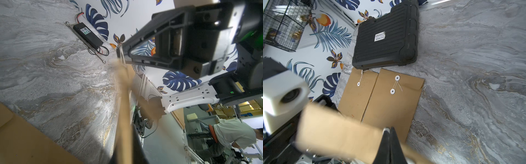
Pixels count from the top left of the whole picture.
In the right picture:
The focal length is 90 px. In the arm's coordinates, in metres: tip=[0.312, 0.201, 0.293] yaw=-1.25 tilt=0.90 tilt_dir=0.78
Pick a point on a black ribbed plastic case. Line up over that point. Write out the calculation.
Black ribbed plastic case: pixel (385, 37)
Spot straight below the gripper: (429, 118)
Offset right in the image ≈ -0.147 m
Offset up in the image ≈ 0.334 m
Image right, in the arm's axes = (cos(yaw), sin(yaw)) = (cos(-1.25), sin(-1.25)) = (0.315, -0.949)
Image up, in the arm's axes = (-sin(yaw), cos(yaw)) = (0.949, 0.315)
Move = offset right × image right + offset up × image up = -0.147 × (0.315, -0.949) + 0.334 × (0.949, 0.315) = (0.271, 0.245) m
Goal = tip + move = (0.312, 0.201) + (0.271, 0.245) = (0.583, 0.446) m
Distance to move = √(0.271² + 0.245²) = 0.365 m
Lined up before moving (within 0.02 m)? 0.365 ≥ 0.02, so no
